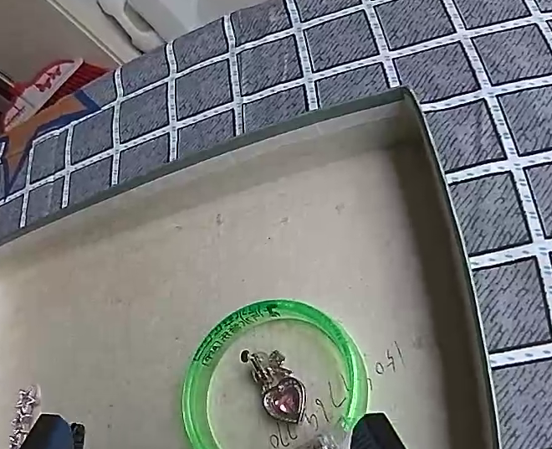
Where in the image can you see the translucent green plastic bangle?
[194,401]

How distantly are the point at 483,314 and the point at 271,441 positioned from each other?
9.7 cm

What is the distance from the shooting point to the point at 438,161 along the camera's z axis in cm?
17.8

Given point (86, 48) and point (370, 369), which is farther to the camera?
point (86, 48)

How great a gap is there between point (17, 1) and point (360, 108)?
1.024 metres

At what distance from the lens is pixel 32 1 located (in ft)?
3.116

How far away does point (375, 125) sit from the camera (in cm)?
21.6

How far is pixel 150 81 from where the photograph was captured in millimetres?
323

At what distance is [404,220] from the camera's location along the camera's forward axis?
0.211 m

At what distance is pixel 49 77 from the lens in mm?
1098

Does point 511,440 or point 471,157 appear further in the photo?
point 471,157

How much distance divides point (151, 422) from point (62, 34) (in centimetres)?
107.1

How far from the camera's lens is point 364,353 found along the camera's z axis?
19.4 centimetres

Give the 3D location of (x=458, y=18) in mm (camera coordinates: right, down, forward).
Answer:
(97, -109, 243)

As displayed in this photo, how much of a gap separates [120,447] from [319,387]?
10.3 cm

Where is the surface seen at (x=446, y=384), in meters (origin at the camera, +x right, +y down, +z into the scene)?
(0.063, 0.056, 0.175)

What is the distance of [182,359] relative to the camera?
226 mm

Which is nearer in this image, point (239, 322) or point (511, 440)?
point (511, 440)
